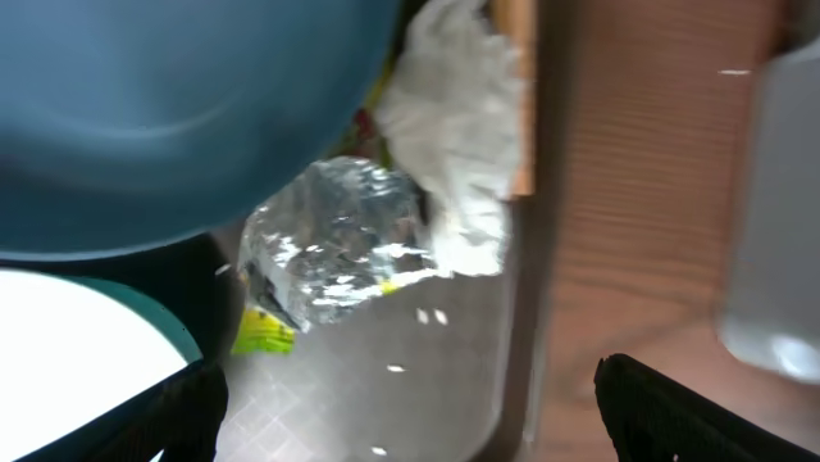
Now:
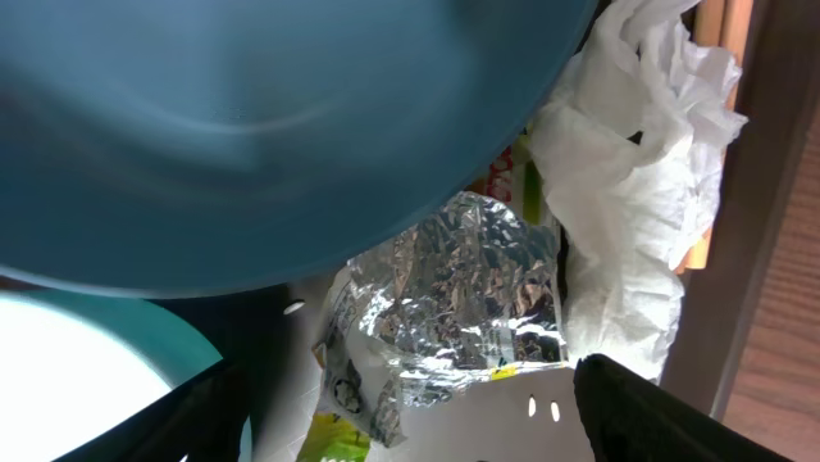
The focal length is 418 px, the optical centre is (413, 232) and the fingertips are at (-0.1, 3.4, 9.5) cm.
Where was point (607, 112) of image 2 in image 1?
[427, 89]
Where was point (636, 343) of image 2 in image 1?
[479, 249]
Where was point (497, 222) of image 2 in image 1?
[369, 179]
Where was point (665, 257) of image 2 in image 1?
[492, 186]
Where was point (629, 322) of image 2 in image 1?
[472, 235]
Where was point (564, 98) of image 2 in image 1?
[396, 82]
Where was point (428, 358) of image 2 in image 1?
[333, 286]
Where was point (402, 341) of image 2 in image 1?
[311, 276]
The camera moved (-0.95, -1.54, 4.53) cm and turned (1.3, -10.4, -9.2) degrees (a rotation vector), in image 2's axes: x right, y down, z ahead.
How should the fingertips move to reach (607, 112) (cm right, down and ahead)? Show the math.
Match in image 1: (427, 89)
Lens distortion: small
Without the rotation = (427, 89) rotated by (-1.3, 10.4, 9.2) degrees = (526, 106)
Disparity in x = 526 - 607 = -81 px
Pixels from centre = 526 - 413 = 113 px
Depth = (focal length * move right - pixels from centre * move ahead) / disparity = (418 * (-0.95) - 113 * 4.53) / (-81) = (-397.1 - 511.89) / (-81) = -908.99 / (-81) = 11.2 cm
Right of the camera = (x - centre x) * depth / focal length = (607 - 413) * 11.2 / 418 = 5.2 cm
Down from the camera = (y - centre y) * depth / focal length = (112 - 232) * 11.2 / 418 = -3.2 cm
From the fingertips = (right, down, depth) - fingertips = (5.2, -3.2, 11.2) - (-0.1, 3.4, 9.5) = (5.3, -6.6, 1.7) cm
Between the fingers? no
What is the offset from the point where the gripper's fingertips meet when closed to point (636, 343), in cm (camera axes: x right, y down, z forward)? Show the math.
Match in image 1: (479, 249)
Lens distortion: small
Without the rotation = (479, 249) rotated by (-1.3, 10.4, 9.2) degrees = (555, 277)
Disparity in x = 555 - 636 = -81 px
Pixels from centre = 555 - 413 = 142 px
Depth = (focal length * move right - pixels from centre * move ahead) / disparity = (418 * (-0.95) - 142 * 4.53) / (-81) = (-397.1 - 643.26) / (-81) = -1040.36 / (-81) = 12.8 cm
Right of the camera = (x - centre x) * depth / focal length = (636 - 413) * 12.8 / 418 = 6.8 cm
Down from the camera = (y - centre y) * depth / focal length = (343 - 232) * 12.8 / 418 = 3.4 cm
From the fingertips = (right, down, depth) - fingertips = (6.8, 3.4, 12.8) - (-0.1, 3.4, 9.5) = (6.9, 0.0, 3.3) cm
Between the fingers? no
